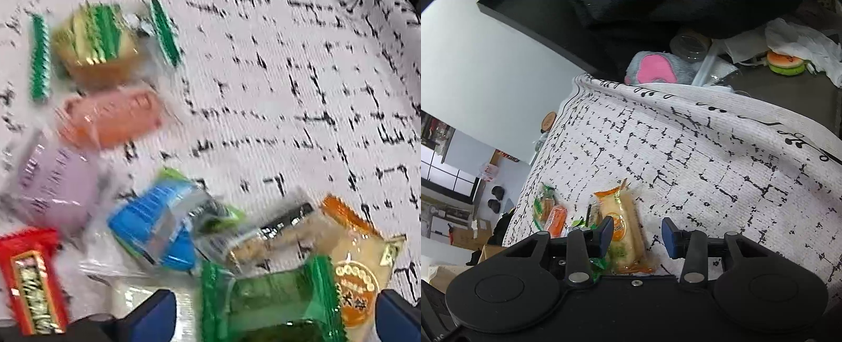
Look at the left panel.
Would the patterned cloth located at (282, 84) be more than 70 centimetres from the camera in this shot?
no
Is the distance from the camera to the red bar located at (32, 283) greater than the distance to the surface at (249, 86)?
no
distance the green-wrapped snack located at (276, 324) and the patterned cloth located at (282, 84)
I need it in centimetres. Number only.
17.1
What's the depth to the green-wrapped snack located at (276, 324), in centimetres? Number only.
15.0
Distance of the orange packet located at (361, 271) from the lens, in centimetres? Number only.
19.1
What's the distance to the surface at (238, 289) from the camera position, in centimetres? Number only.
16.5
